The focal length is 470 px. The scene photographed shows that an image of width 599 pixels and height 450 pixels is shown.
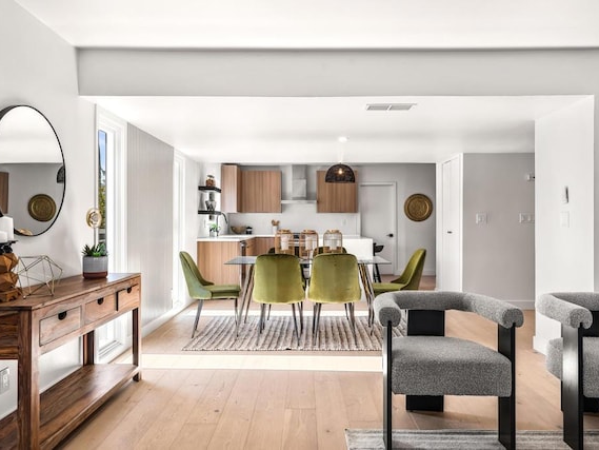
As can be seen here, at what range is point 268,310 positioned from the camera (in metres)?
5.65

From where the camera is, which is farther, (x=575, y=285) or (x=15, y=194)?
(x=575, y=285)

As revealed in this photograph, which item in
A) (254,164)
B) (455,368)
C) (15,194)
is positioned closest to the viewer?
(455,368)

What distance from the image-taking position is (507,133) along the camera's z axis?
4.86 meters

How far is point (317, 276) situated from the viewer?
14.6ft

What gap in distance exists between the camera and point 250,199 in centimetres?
923

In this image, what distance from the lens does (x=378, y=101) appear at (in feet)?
11.8

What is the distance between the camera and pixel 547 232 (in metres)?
4.04

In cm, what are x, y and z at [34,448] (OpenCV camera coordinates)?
(-114, 96, 206)

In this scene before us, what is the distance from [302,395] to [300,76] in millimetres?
2221

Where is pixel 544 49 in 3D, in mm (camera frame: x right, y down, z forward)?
(1758, -1260, 3367)

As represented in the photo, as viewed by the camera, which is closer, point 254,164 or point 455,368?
point 455,368

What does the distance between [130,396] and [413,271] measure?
2.99 m

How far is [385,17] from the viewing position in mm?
2867

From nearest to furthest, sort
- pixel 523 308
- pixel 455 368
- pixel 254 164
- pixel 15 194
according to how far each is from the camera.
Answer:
pixel 455 368 → pixel 15 194 → pixel 523 308 → pixel 254 164

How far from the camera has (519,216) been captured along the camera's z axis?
6256 millimetres

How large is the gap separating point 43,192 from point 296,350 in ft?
7.91

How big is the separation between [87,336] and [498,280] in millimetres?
5028

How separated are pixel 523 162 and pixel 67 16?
18.2 ft

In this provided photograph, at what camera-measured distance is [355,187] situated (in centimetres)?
938

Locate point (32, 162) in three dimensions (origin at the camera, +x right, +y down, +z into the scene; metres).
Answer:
(-1.55, -0.36, 2.78)

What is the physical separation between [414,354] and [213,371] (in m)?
1.87

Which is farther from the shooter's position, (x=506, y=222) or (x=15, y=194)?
(x=506, y=222)
